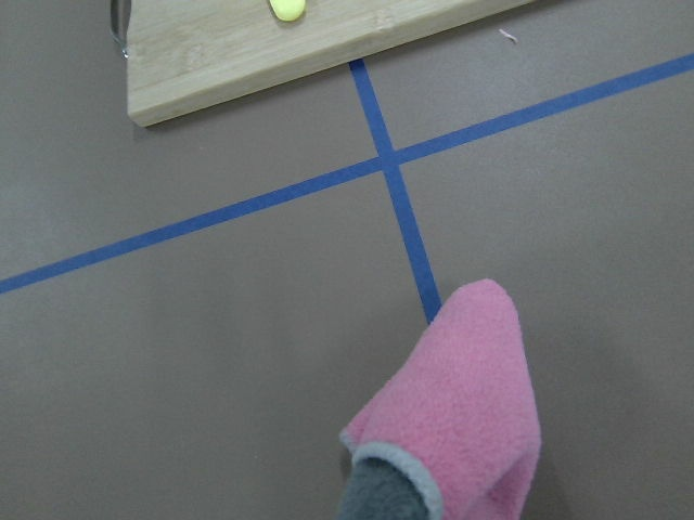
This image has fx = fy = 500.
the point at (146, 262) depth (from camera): 32.2 centimeters
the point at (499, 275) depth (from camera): 26.7 centimeters
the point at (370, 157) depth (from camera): 31.0 centimeters
